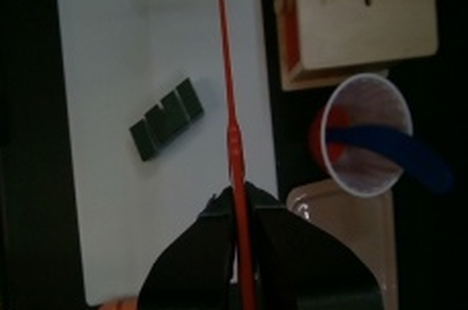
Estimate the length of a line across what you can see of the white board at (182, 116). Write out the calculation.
Actual size ≈ 27.0 cm
Opposite edges: (71, 127), (268, 109)
Size in the image = √((268 − 71)² + (127 − 109)²) = 198 px
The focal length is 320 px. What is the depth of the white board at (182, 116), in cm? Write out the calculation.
Distance = focal length × actual size / size in the image = 320 × 27.0 / 198 = 43.6 cm
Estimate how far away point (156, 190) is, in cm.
43.6
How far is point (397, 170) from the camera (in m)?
0.34
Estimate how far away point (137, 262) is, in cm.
43.5
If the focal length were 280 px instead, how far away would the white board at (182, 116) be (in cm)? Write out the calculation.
Distance = focal length × actual size / size in the image = 280 × 27.0 / 198 = 38.2 cm
